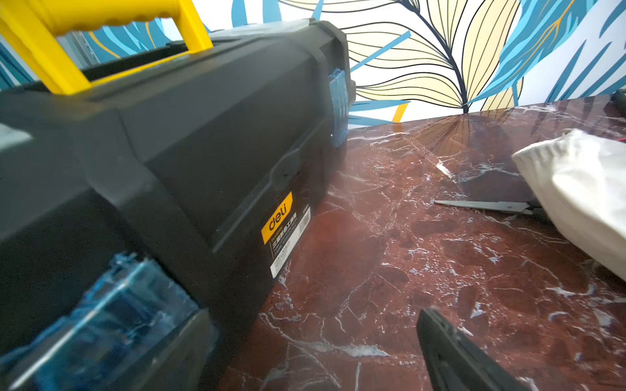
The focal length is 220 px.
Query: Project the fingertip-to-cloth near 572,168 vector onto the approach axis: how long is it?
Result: Roughly 8.5 centimetres.
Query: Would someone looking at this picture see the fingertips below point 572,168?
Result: Yes.
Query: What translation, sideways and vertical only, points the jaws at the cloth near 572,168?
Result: Needs 18.6 centimetres right and 3.3 centimetres up to point at the cloth near 572,168.
